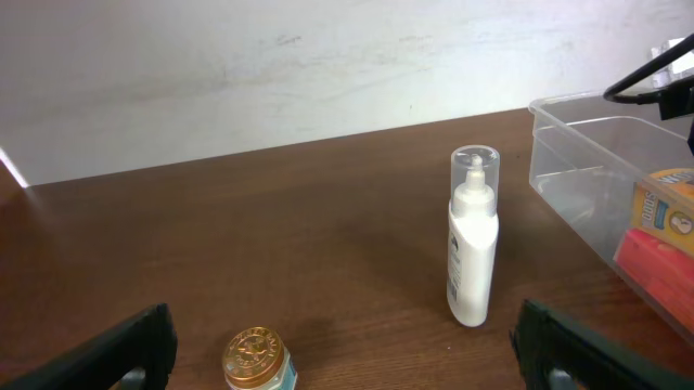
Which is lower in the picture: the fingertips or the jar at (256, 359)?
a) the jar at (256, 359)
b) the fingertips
a)
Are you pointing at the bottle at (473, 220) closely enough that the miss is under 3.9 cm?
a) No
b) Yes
a)
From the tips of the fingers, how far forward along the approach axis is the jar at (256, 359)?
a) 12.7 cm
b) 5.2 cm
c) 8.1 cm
c)
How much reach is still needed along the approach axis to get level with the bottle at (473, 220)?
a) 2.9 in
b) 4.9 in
b)
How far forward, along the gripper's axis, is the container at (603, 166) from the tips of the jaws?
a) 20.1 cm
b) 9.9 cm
a)
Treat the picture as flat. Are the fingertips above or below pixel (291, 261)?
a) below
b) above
a)
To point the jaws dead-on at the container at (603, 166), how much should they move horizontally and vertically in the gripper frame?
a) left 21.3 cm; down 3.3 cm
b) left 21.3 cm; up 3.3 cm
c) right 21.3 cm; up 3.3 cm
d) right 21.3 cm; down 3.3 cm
d)
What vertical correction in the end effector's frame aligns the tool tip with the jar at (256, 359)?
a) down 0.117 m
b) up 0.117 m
a)
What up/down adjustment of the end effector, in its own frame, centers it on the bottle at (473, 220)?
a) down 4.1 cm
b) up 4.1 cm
a)
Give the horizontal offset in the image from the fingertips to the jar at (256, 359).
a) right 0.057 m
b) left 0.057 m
b)
